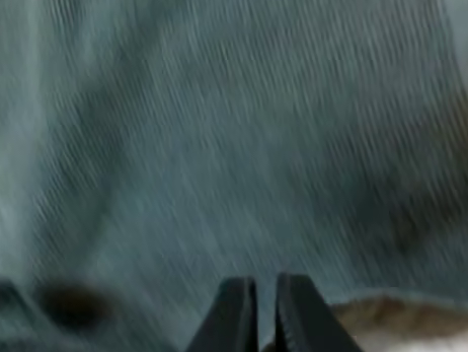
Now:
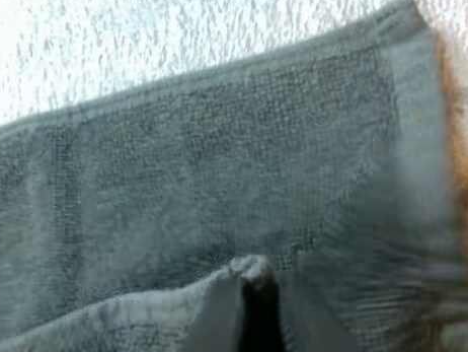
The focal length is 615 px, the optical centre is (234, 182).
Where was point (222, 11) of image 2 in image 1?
out of view
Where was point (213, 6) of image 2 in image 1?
out of view
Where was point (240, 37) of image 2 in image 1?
out of view
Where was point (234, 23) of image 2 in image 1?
out of view
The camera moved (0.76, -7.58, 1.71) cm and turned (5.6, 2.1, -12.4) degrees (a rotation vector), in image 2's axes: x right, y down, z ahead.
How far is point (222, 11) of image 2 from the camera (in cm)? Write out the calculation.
Same point in image 1: out of view, so can't triangulate
Estimated depth ≈ 21.4 cm
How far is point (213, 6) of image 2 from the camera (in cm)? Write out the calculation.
Same point in image 1: out of view, so can't triangulate
Estimated depth ≈ 21.6 cm
